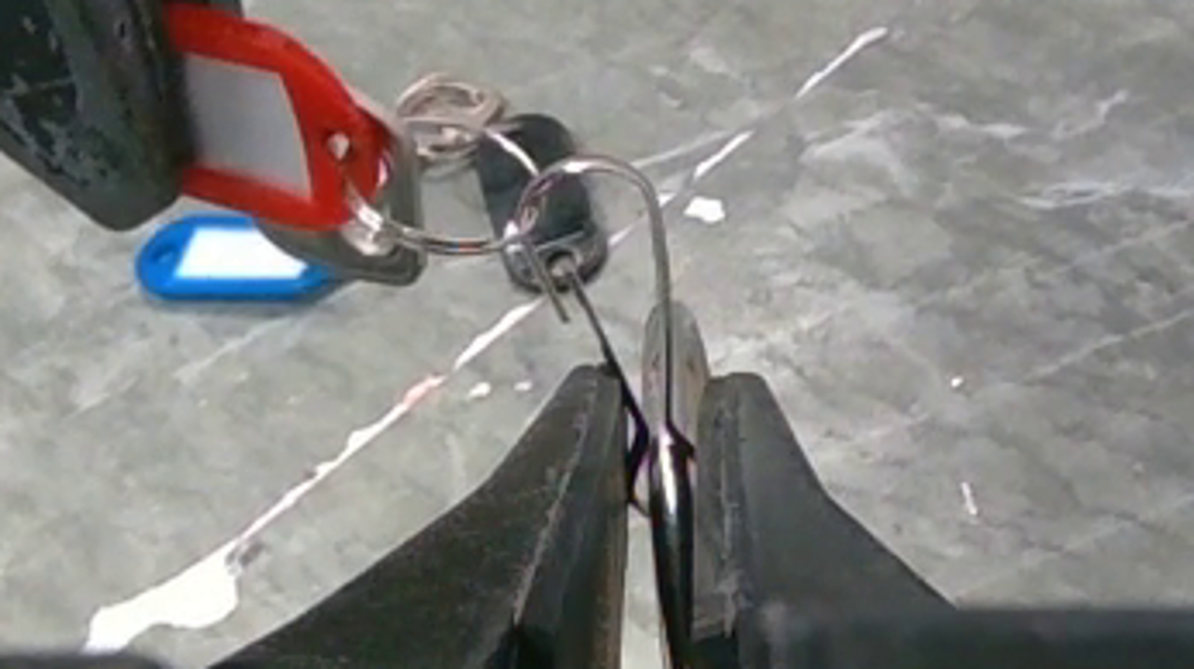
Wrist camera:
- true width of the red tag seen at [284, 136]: 0.019 m.
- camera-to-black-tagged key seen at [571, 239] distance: 0.313 m.
